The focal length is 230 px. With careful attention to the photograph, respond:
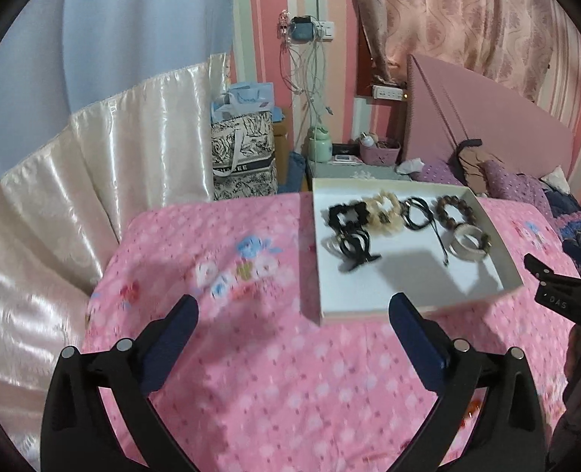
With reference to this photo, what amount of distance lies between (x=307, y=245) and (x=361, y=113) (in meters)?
0.922

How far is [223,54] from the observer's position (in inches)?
28.85

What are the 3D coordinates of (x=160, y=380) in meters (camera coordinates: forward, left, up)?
(0.065, 0.049, -0.055)

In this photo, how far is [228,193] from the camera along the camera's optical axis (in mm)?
753

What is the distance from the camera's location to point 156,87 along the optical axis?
0.347 meters

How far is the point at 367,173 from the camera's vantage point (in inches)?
38.53

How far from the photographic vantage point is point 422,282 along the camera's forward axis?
0.905 feet

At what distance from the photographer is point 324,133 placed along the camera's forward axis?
37.88 inches

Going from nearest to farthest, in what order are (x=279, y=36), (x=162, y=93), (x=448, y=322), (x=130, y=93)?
1. (x=448, y=322)
2. (x=130, y=93)
3. (x=162, y=93)
4. (x=279, y=36)

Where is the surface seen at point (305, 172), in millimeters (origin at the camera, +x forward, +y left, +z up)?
(1036, -67, 287)

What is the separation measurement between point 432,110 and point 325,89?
0.501 metres

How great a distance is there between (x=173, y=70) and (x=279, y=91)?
2.127 feet

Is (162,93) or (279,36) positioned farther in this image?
(279,36)

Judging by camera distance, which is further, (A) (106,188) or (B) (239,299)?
(A) (106,188)

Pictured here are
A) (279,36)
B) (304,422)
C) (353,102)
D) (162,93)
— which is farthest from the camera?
(353,102)

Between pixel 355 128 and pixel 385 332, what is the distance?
1028 millimetres

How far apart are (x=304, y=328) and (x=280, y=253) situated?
110 millimetres

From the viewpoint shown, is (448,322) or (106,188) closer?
(448,322)

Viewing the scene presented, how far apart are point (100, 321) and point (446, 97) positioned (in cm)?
135.2

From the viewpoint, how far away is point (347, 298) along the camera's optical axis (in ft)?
0.888

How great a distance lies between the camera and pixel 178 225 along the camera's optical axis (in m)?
0.363

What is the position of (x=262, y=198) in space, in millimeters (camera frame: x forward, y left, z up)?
(399, 49, 65)

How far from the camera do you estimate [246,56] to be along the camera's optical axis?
761mm
